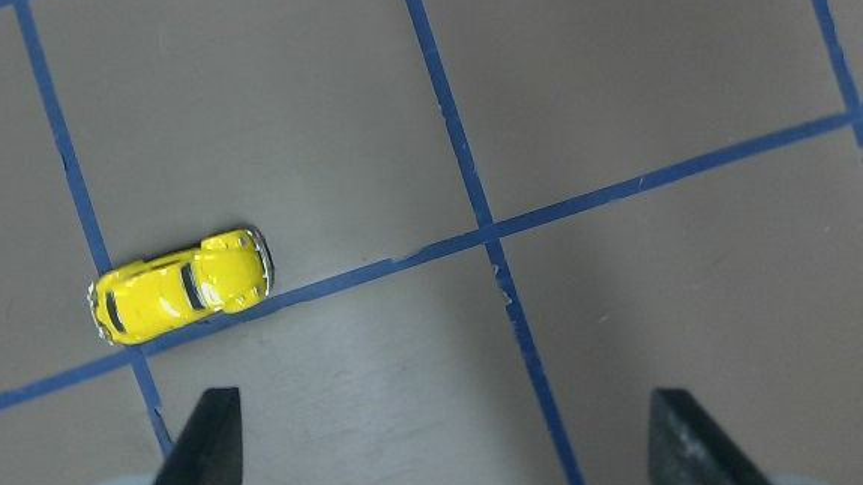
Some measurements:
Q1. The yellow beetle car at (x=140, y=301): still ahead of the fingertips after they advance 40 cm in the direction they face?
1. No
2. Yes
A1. 1

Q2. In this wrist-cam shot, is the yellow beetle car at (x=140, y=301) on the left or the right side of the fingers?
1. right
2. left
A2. 2

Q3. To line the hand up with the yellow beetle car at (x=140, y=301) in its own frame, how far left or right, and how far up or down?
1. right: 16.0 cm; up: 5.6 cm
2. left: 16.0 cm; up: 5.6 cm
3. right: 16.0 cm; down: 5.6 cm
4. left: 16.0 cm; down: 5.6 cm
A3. 4

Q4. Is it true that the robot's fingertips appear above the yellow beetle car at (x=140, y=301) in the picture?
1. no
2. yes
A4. 1

